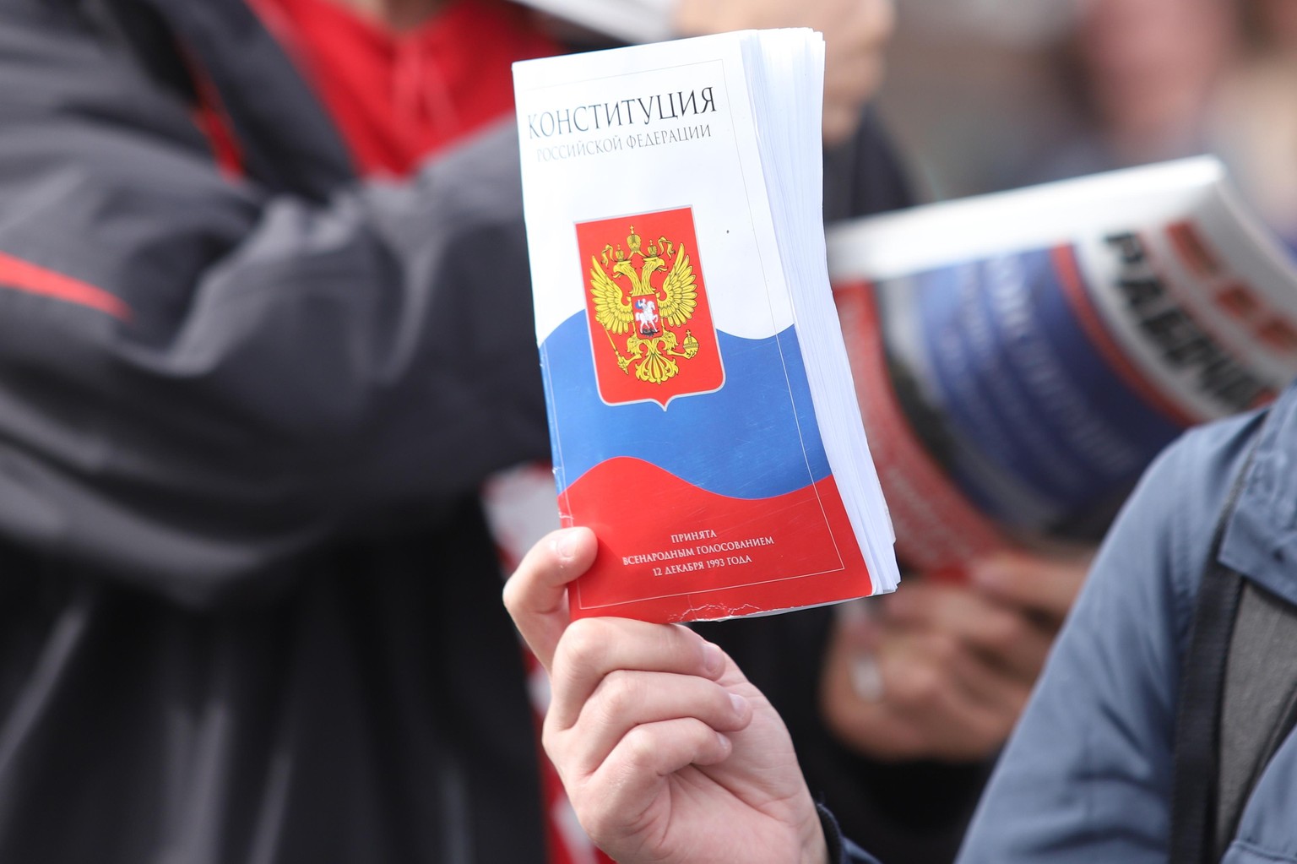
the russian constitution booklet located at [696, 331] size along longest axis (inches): 5.5
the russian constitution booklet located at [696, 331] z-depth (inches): 17.4
